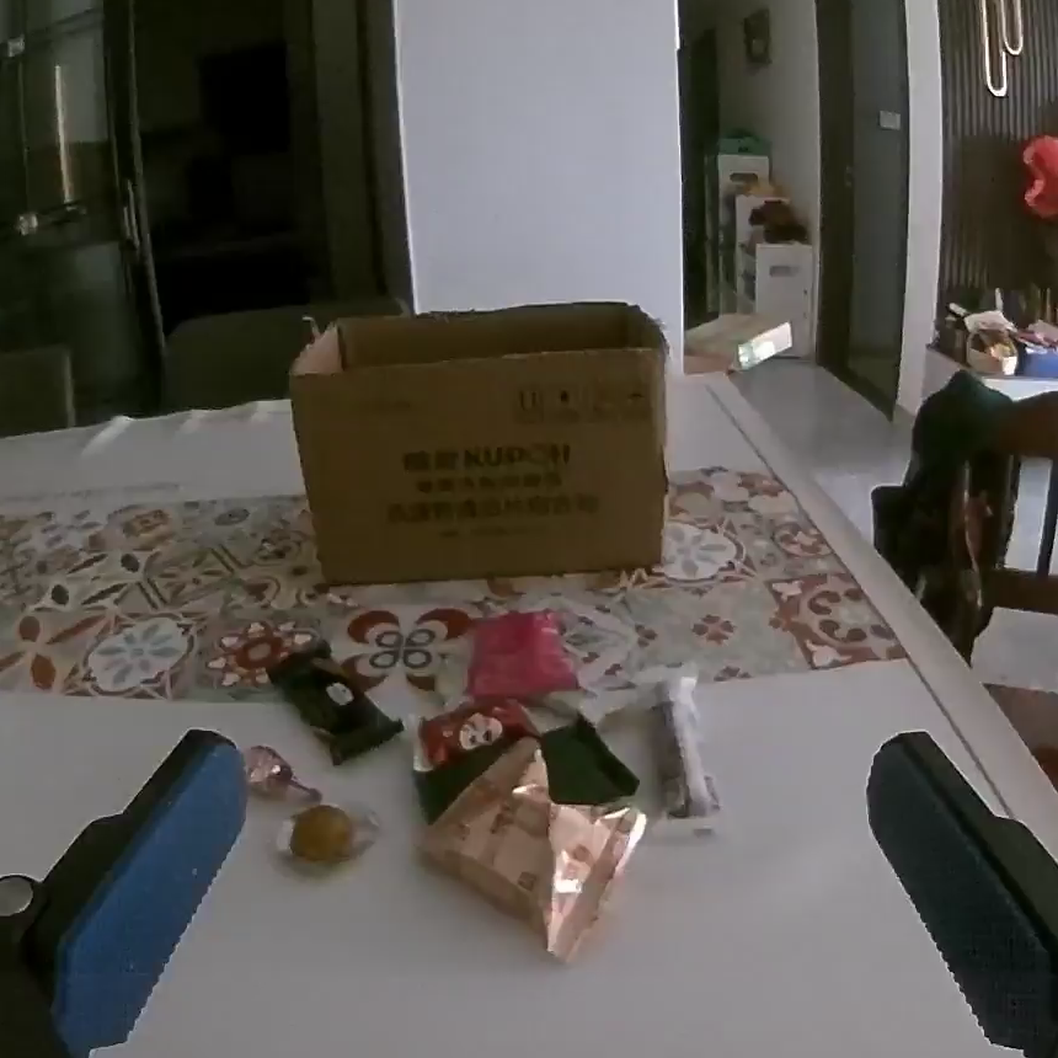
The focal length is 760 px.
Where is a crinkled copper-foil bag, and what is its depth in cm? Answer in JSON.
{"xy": [541, 851], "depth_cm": 25.6}
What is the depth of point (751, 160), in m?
3.871
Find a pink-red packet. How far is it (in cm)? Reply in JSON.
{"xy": [519, 655], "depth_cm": 38.9}
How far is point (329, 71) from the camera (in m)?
1.493
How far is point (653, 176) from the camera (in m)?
1.507
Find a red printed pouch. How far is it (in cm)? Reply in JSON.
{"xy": [470, 732], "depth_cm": 34.0}
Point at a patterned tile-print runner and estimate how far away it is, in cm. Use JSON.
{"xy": [80, 597], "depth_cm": 49.1}
